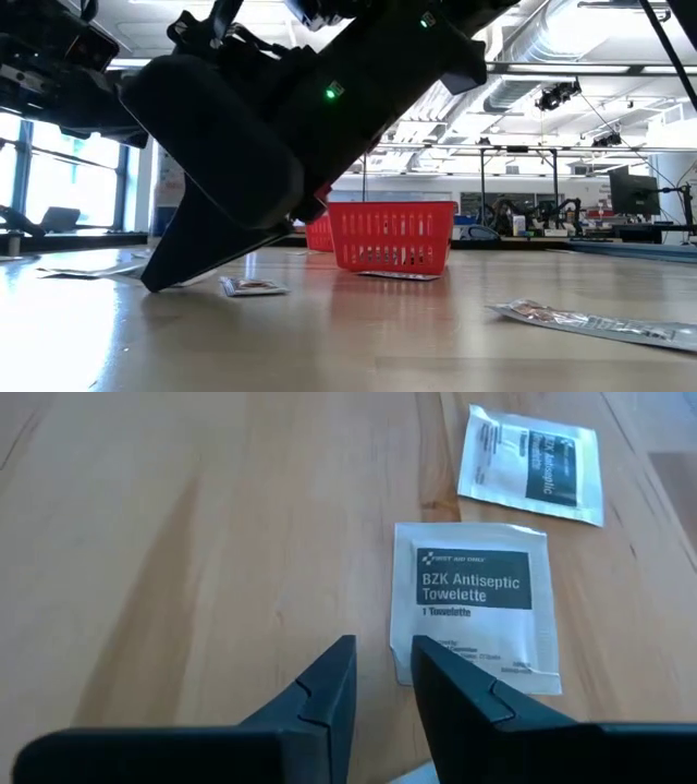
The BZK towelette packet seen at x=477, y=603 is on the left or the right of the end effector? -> right
